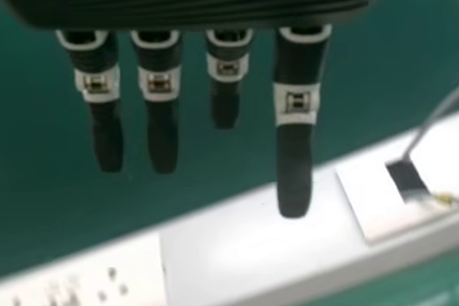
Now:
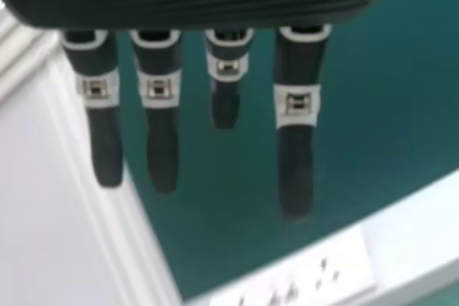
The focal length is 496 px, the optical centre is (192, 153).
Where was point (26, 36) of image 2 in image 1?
out of view
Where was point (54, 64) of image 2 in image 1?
out of view
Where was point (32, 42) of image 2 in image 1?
out of view
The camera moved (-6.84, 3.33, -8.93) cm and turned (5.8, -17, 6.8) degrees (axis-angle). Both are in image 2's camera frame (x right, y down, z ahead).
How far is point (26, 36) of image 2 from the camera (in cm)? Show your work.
Match in image 1: out of view, so can't triangulate
Depth by eye ≈ 85.2 cm
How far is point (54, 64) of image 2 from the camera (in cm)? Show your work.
Match in image 1: out of view, so can't triangulate
Depth by eye ≈ 85.7 cm
